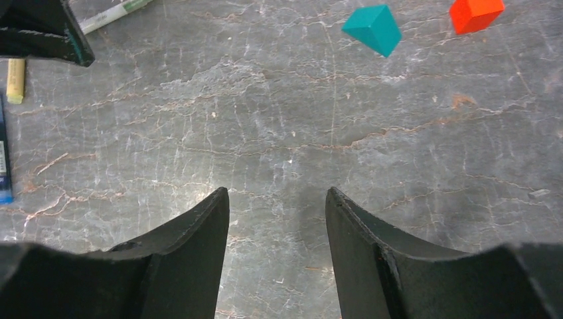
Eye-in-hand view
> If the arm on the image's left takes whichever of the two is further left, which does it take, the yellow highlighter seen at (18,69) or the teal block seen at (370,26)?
the yellow highlighter
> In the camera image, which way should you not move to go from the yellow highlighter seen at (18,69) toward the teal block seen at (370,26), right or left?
left
